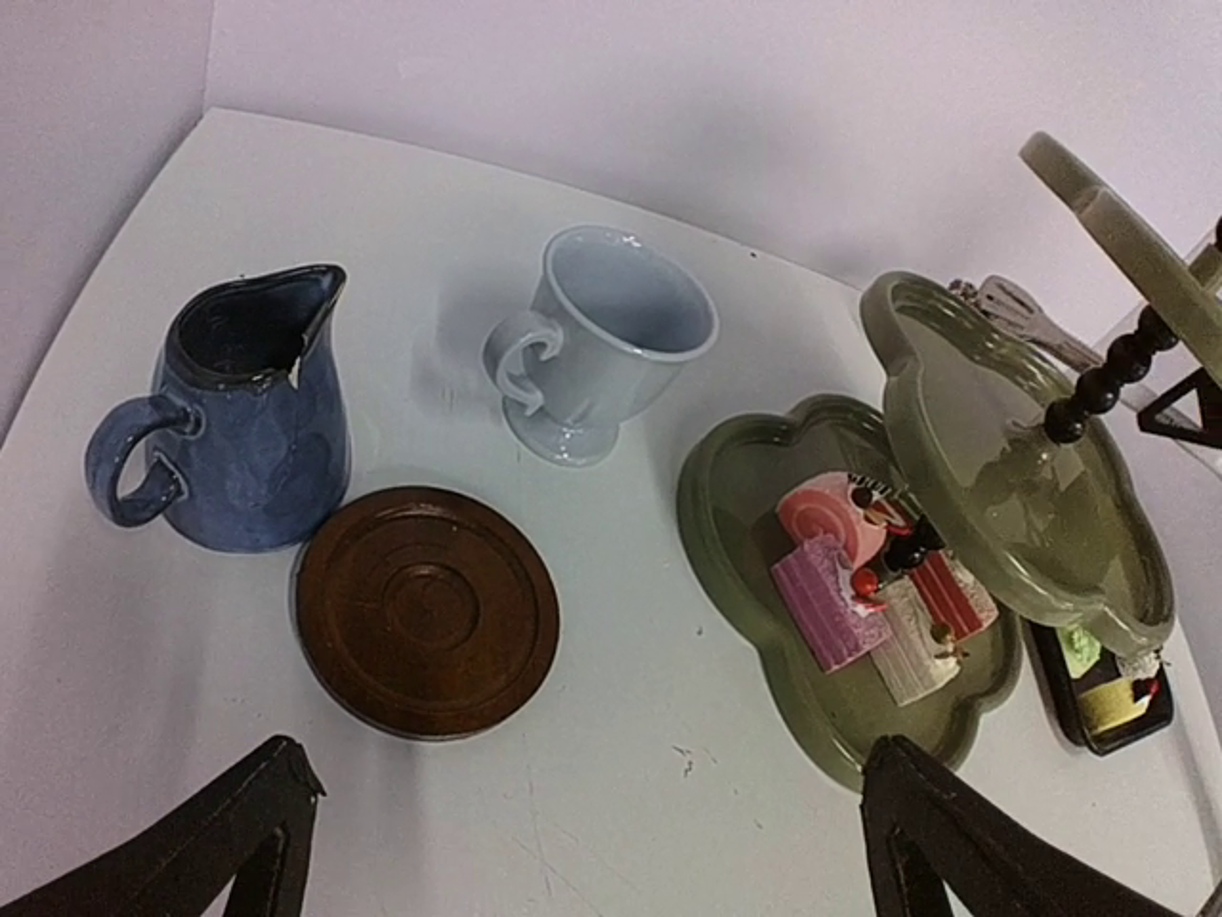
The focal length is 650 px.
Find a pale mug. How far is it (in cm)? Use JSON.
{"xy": [587, 354], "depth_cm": 26.8}
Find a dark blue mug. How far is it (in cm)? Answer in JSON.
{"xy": [239, 425], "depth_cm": 19.8}
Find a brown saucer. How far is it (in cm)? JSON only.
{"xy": [426, 597], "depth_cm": 25.6}
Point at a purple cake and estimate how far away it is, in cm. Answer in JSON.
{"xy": [812, 577], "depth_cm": 31.7}
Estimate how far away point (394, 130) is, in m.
0.461
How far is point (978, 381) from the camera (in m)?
0.308
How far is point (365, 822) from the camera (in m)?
0.199
